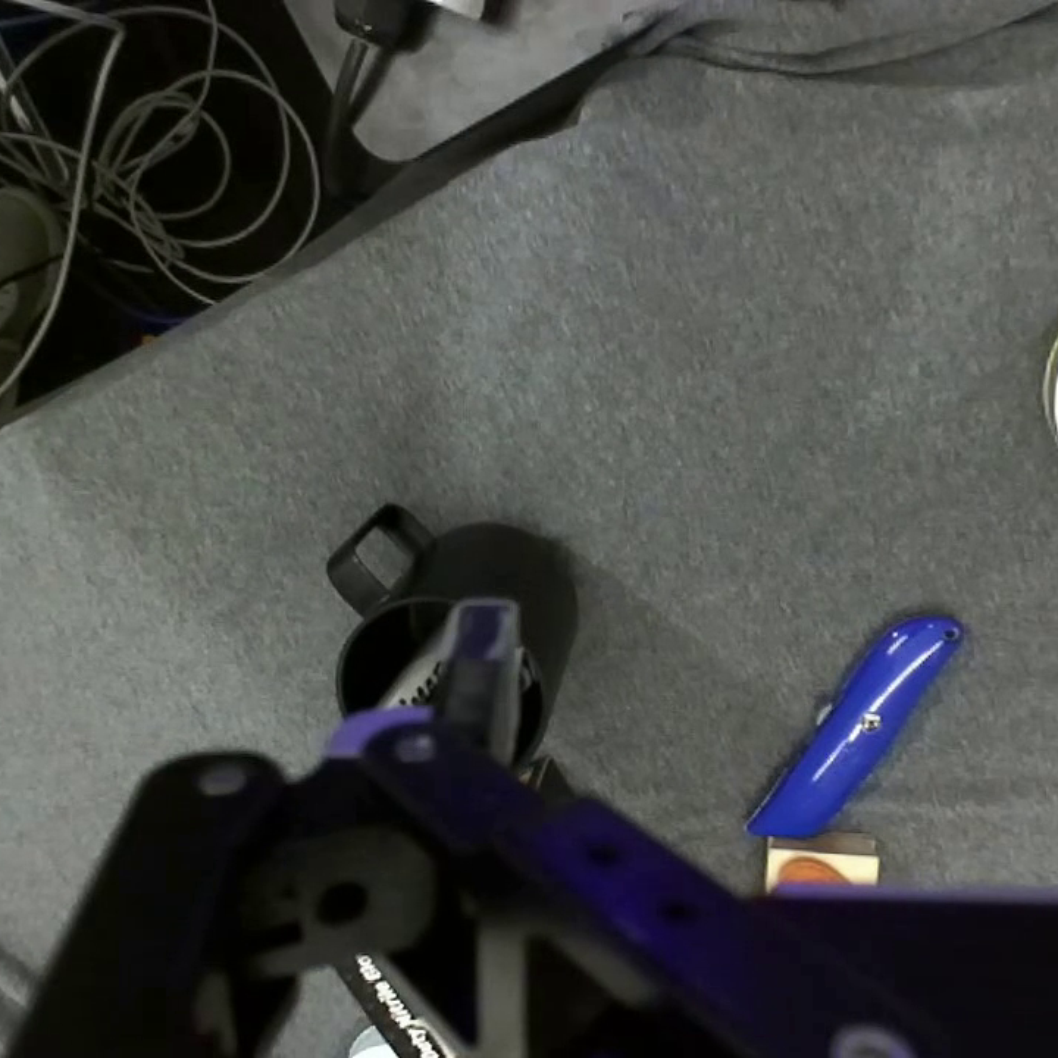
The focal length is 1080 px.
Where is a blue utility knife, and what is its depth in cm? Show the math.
Location: (897, 670)
Opposite edges: (829, 710), (887, 750)
Size in the image = √((887 − 829)² + (750 − 710)²) = 70 px
Physical size ≈ 3.2 cm
Distance from the camera = focal length × physical size ÷ size in the image = 1080 × 3.2 ÷ 70 = 49.4 cm
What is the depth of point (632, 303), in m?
0.455
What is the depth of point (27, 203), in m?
1.273
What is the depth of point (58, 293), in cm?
127.3
